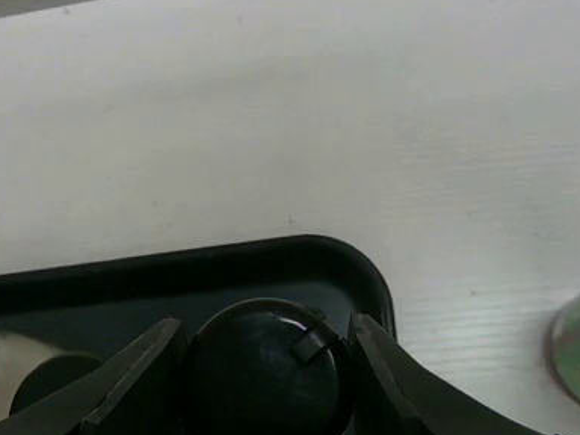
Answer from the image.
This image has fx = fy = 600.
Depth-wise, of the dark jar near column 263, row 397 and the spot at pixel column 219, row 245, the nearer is the dark jar near column 263, row 397.
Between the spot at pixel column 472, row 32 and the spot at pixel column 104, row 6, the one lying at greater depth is the spot at pixel column 104, row 6.
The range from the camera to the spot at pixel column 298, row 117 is 32.1 cm.
